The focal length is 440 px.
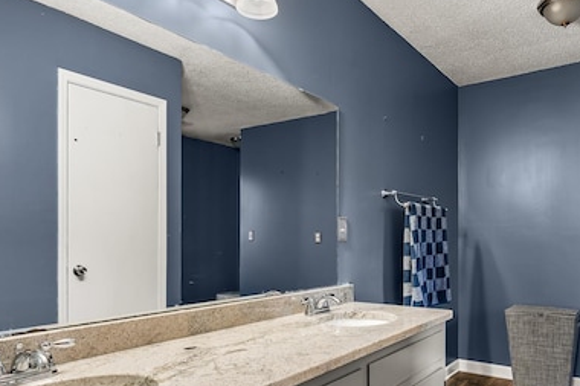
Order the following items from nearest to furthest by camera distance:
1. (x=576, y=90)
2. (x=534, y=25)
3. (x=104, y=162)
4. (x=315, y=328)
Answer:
1. (x=104, y=162)
2. (x=315, y=328)
3. (x=534, y=25)
4. (x=576, y=90)

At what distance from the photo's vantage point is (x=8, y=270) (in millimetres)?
1109

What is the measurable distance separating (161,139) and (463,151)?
2969mm

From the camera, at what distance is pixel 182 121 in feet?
5.15

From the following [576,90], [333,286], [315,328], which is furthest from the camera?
[576,90]

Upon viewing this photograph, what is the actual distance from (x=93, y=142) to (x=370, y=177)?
1648mm

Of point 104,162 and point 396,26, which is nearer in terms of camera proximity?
point 104,162

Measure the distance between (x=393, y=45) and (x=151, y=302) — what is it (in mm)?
2262

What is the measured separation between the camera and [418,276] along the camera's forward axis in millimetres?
2638

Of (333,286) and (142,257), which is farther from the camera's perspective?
(333,286)

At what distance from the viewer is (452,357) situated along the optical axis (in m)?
3.46

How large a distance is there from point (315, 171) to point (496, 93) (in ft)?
7.28

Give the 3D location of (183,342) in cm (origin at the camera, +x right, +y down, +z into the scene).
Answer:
(-33, 47, 138)

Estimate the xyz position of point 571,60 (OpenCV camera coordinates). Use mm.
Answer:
(2078, -966, 3265)

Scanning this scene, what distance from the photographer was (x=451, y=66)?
3.44m

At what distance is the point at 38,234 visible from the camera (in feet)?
3.84

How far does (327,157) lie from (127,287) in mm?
1259

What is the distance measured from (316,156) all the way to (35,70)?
1.31 m

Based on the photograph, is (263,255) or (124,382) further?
(263,255)

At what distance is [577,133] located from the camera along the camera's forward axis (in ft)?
10.6

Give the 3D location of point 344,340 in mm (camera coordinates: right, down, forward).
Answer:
(175, 477, 1372)

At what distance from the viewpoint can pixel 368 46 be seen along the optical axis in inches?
105

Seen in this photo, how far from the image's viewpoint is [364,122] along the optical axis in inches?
101
